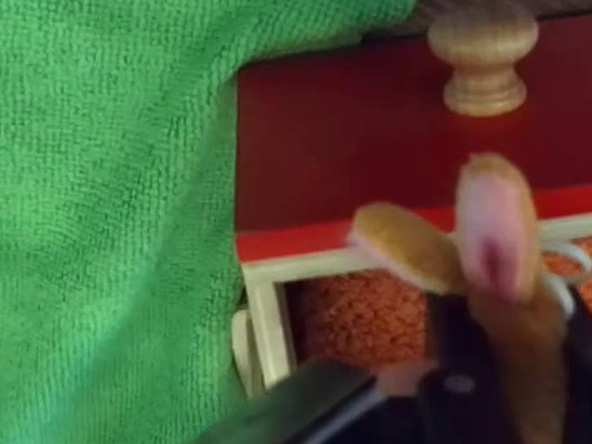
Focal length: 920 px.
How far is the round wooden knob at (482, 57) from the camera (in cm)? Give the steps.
Real size ≈ 2.2 cm
Edge pixels: (482, 9), (482, 115)
Size in the image = 115 − 9 = 106 px
Distance = focal length × real size / size in the image = 920 × 2.2 / 106 = 19.1 cm
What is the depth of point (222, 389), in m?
0.304
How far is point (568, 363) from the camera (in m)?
0.148
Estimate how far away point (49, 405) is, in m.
0.311
